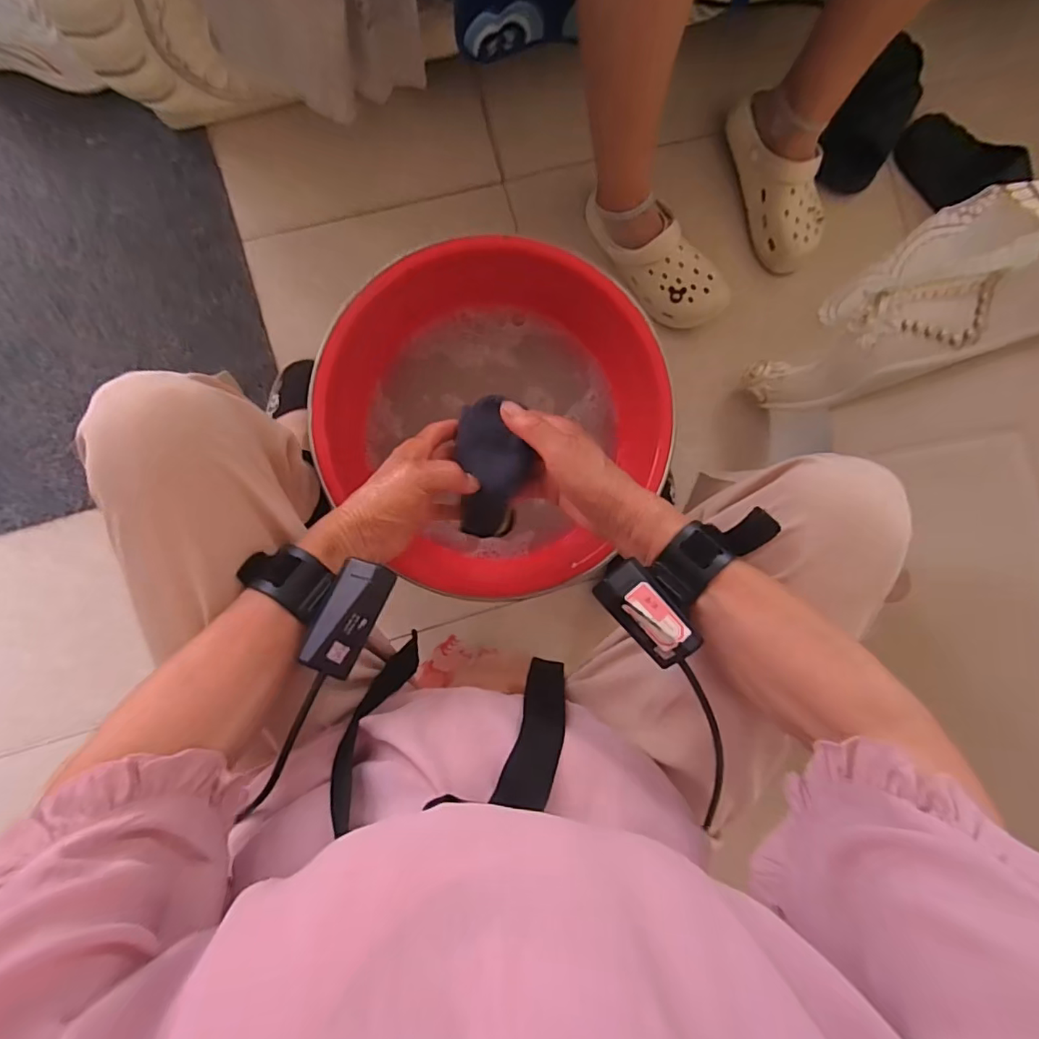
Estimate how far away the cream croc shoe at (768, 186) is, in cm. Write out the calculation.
Edge pixels: (749, 97), (791, 273)
Actual size parallel to the image plane ≈ 26.8 cm
Apparent size = √((791 - 749)² + (273 - 97)²) = 181 px
Focal length ≈ 540 px
Distance = focal length × actual size / apparent size = 540 × 26.8 / 181 = 80.0 cm
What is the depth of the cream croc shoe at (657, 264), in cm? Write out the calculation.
Edge pixels: (594, 193), (695, 328)
Actual size parallel to the image plane ≈ 23.9 cm
Apparent size = √((695 - 594)² + (328 - 193)²) = 169 px
Distance = focal length × actual size / apparent size = 540 × 23.9 / 169 = 76.4 cm
